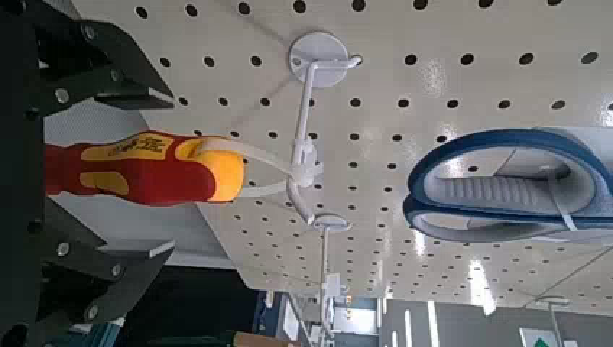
<question>How far apart are pixel (558, 226) and pixel (286, 282) in real space, point to point? Roughly is fine.</question>
<answer>15 inches.</answer>
<question>For this image, is pixel (558, 226) less than 3 inches away from the camera? Return a boolean.</question>
<answer>False</answer>
<question>Which sits further from the lens, pixel (123, 220) or pixel (567, 143)?</question>
<answer>Pixel (123, 220).</answer>
<question>How far from the camera would you say pixel (580, 233) is? Roughly is fine.</question>
<answer>5 inches.</answer>
<question>For this image, determine the depth of pixel (568, 135). Roughly is fine.</question>
<answer>4 inches.</answer>
